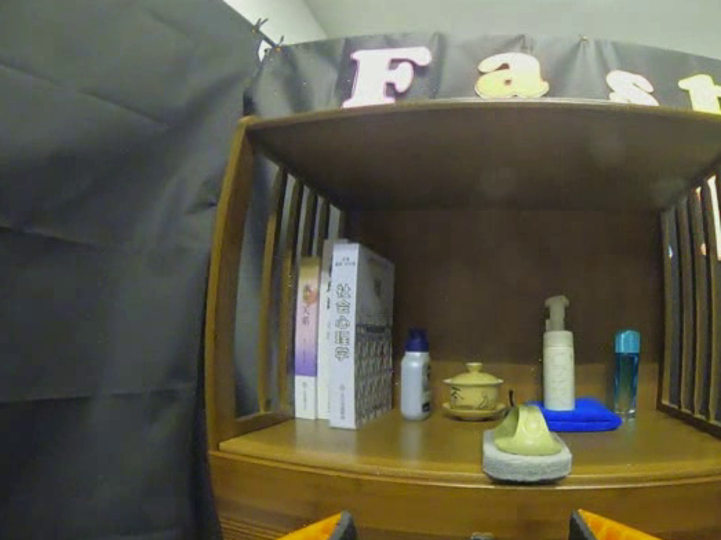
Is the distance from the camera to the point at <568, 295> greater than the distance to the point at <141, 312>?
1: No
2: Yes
1: No
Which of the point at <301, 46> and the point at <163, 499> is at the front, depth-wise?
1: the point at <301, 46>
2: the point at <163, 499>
2: the point at <163, 499>
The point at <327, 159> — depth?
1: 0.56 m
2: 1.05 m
1: 0.56 m
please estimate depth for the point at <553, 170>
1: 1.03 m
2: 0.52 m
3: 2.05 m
2: 0.52 m
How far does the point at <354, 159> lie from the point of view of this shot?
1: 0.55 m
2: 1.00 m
1: 0.55 m
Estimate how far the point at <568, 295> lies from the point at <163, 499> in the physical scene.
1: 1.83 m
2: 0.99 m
2: 0.99 m
